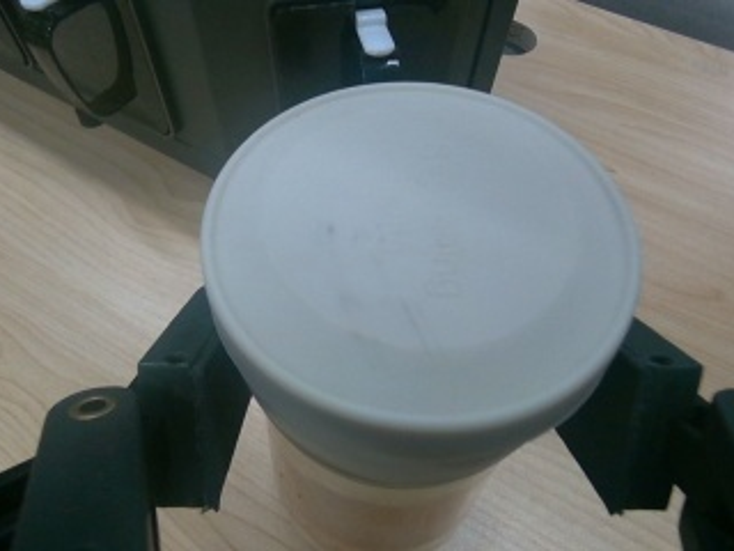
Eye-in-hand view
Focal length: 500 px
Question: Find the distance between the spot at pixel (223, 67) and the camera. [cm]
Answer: 19.9 cm.

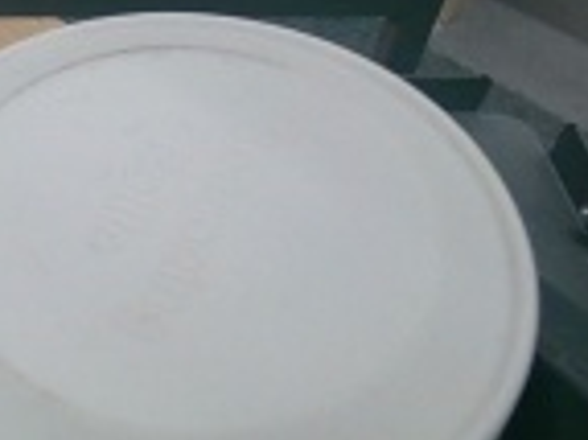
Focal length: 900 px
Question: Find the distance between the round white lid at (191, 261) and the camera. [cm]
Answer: 7.3 cm.

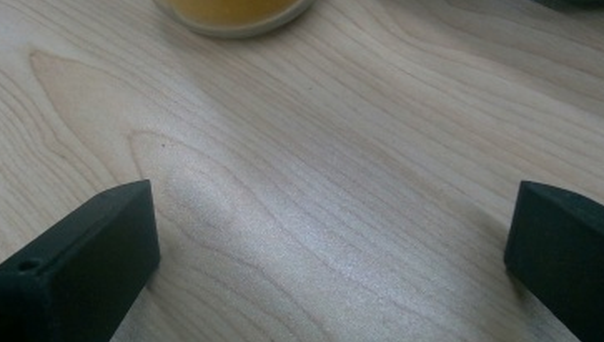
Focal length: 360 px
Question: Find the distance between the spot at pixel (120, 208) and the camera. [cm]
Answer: 6.4 cm.

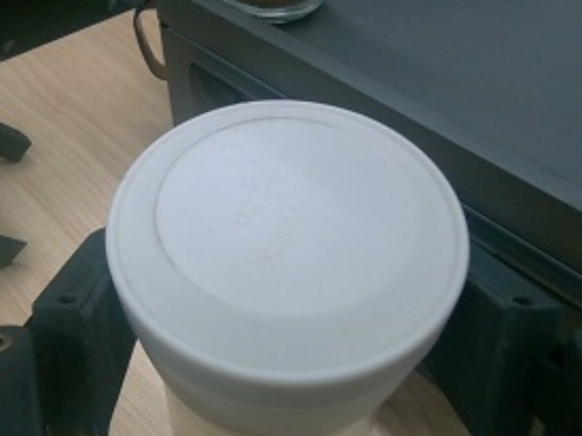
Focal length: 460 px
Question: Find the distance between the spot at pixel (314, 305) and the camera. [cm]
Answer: 6.5 cm.

